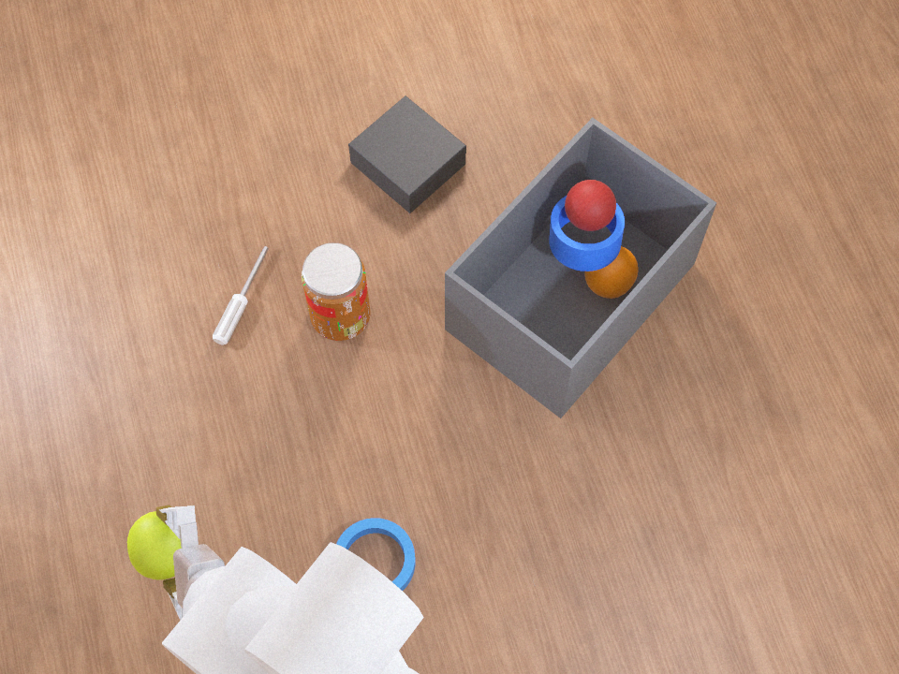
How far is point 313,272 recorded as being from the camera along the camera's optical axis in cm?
168.2

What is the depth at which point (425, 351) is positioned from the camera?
1.791 metres

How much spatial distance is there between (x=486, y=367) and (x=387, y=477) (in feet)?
0.664

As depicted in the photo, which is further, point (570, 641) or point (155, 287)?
point (155, 287)

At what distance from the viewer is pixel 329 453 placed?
5.679 feet

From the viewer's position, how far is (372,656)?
112.4 cm

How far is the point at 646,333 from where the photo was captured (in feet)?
5.911

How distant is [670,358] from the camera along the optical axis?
5.861ft

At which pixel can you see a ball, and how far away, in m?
(590,205), 1.693 m

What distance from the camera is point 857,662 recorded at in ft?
5.319

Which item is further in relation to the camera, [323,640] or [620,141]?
[620,141]

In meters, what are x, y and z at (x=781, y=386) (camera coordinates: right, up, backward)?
(0.443, -0.066, -1.770)

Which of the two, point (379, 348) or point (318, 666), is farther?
point (379, 348)

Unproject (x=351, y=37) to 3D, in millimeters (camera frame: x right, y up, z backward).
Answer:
(-148, 451, -2002)

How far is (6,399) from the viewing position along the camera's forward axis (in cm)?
176.2

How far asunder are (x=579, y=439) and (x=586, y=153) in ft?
1.272

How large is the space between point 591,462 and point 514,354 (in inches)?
6.99

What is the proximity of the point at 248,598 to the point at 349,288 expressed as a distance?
1.776 feet
